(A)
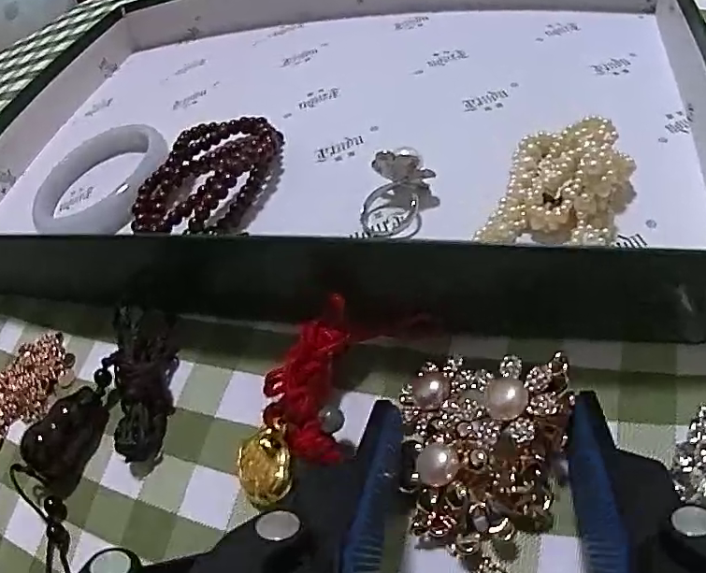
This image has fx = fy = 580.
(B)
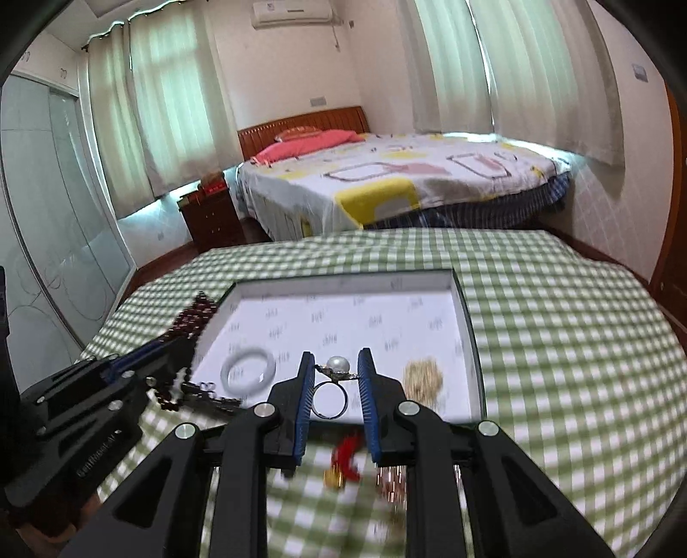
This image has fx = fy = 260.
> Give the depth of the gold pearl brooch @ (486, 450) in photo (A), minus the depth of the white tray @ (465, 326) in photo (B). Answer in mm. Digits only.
-136
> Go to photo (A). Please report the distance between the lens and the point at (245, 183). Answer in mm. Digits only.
207
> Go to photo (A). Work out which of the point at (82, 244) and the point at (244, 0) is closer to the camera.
point at (82, 244)
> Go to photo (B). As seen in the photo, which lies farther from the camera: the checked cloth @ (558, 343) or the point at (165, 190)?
point at (165, 190)
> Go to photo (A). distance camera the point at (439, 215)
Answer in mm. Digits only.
175
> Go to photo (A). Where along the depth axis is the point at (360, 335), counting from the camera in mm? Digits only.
144
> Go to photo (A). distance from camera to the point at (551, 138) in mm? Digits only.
176
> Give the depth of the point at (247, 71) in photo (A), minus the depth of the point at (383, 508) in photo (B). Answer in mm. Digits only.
129
